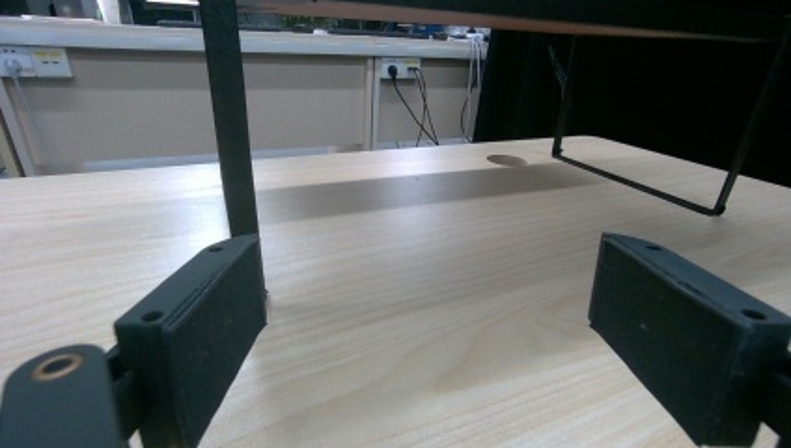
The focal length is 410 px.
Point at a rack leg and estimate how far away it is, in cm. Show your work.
Location: (228, 120)
Edge pixels: (214, 118), (247, 115)
Apparent size = sqrt((247 - 214)^2 + (118 - 115)^2) = 33 px
Real size ≈ 1.4 cm
Distance from the camera = focal length * real size / apparent size = 410 * 1.4 / 33 = 17.4 cm
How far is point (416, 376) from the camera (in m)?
0.172
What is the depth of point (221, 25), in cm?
16.3
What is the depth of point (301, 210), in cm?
32.4
